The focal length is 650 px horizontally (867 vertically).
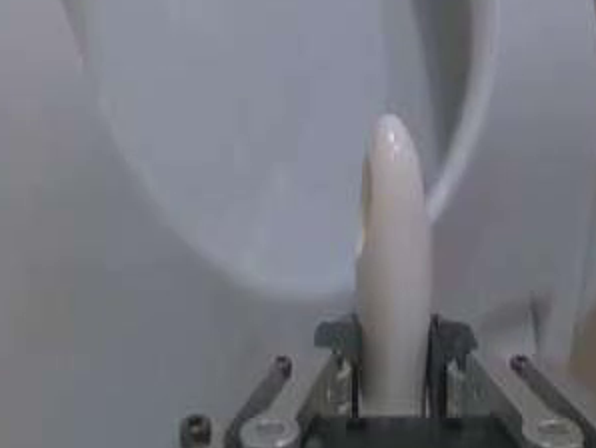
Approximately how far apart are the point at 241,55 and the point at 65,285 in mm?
147

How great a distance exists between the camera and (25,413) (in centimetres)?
19.7

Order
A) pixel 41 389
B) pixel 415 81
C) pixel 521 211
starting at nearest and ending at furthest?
pixel 41 389 → pixel 521 211 → pixel 415 81

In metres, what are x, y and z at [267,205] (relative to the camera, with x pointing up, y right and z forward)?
(0.007, -0.016, 0.321)

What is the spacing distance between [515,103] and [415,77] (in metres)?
0.076

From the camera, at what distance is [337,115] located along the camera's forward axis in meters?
0.347

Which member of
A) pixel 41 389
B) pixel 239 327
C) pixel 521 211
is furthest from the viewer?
pixel 521 211

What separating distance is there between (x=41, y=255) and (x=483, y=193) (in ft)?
0.615

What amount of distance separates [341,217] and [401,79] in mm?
74

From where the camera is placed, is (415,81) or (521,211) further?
(415,81)

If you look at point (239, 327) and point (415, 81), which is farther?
point (415, 81)

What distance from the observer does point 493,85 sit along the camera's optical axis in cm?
30.2

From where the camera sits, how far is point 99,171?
0.209 m

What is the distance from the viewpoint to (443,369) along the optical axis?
177 mm

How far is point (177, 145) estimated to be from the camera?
298 millimetres

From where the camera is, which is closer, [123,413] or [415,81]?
[123,413]

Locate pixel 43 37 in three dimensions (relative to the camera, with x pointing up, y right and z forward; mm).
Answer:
(43, -78, 203)

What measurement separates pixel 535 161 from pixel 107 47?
20.0cm

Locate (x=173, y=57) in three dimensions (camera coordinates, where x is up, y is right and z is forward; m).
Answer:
(0.058, -0.058, 0.301)

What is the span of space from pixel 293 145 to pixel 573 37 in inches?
5.92

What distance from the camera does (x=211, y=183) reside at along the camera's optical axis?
30.5 centimetres

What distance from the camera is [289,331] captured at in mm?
244

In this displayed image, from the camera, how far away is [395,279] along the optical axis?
0.603 ft
